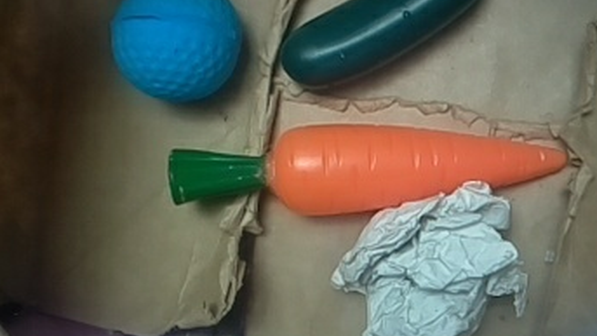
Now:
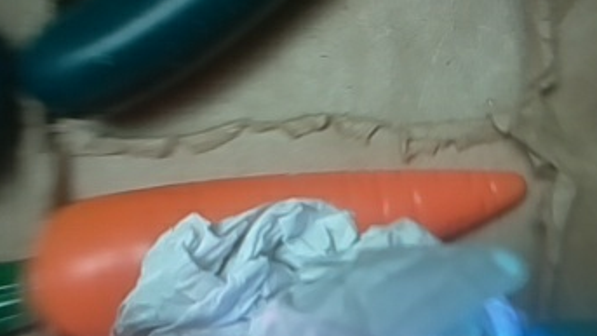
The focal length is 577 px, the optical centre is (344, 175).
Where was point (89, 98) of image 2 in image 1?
[319, 68]
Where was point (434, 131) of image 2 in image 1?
[511, 126]
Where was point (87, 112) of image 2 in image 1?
[313, 75]
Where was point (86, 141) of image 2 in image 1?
[295, 92]
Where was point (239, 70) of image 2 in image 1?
[399, 66]
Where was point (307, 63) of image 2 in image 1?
[442, 70]
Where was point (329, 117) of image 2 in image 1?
[449, 106]
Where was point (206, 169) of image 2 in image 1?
[367, 123]
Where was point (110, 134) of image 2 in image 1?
[310, 91]
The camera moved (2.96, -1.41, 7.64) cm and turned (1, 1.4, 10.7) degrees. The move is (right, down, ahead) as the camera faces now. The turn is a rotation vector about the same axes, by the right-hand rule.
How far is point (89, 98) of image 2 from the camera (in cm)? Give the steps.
In image 1: (319, 68)
Lens distortion: small
Without the rotation = (319, 68) rotated by (-1, -1.4, -10.7) degrees = (287, 86)
Parallax in x = 287 - 89 = 198 px
Pixels from centre = 287 - 344 = -57 px
Depth = (focal length * move right - pixels from centre * move ahead) / parallax = (577 * 2.96 - (-57) * 7.64) / 198 = (1707.92 - (-435.48)) / 198 = 2143.4 / 198 = 10.8 cm
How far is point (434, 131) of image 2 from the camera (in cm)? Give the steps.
In image 1: (511, 126)
Lens distortion: small
Without the rotation = (511, 126) rotated by (-1, -1.4, -10.7) degrees = (485, 108)
Parallax in x = 485 - 434 = 51 px
Pixels from centre = 485 - 344 = 141 px
Depth = (focal length * move right - pixels from centre * move ahead) / parallax = (577 * 2.96 - 141 * 7.64) / 51 = (1707.92 - 1077.24) / 51 = 630.68 / 51 = 12.4 cm
